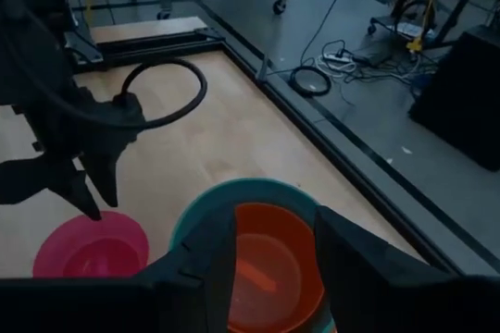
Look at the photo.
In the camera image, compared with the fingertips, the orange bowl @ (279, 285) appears lower.
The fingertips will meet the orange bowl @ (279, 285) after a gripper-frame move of 2 cm to the right, 15 cm down and 13 cm forward.
